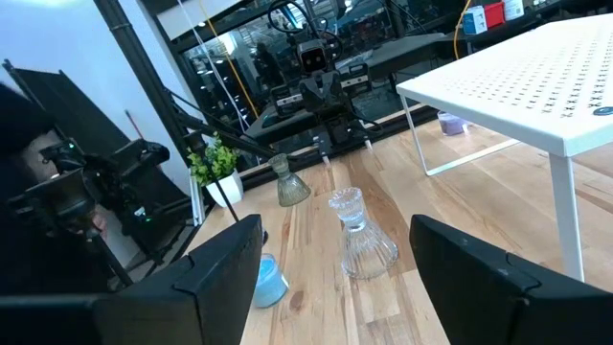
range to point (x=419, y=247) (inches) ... 3.9
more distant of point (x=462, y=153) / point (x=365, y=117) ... point (x=365, y=117)
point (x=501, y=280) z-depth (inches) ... 2.5
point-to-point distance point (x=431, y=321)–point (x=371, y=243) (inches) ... 4.7
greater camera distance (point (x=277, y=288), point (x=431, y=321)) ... point (x=277, y=288)
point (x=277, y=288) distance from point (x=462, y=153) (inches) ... 14.9
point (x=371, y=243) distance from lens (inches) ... 14.9
